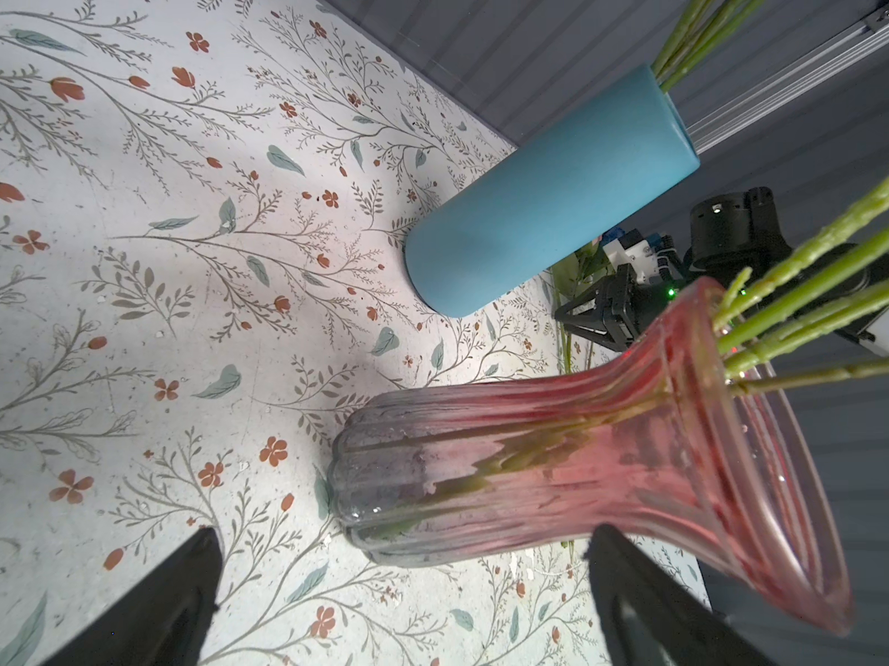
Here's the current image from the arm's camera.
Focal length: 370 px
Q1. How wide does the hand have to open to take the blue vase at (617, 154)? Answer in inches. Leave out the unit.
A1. 3.2

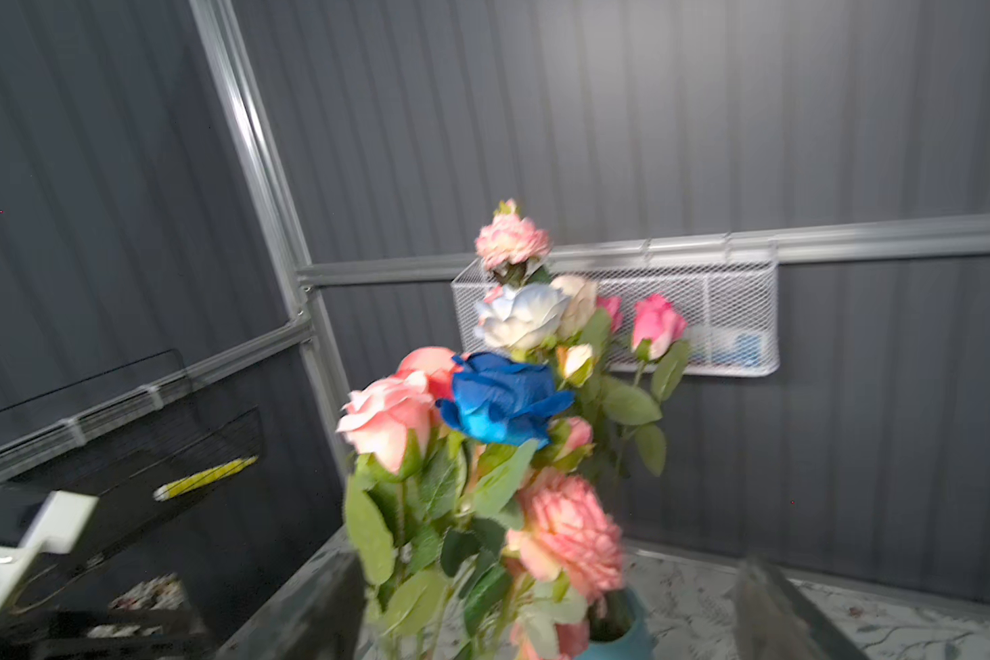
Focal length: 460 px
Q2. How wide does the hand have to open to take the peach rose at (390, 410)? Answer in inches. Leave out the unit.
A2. 2.1

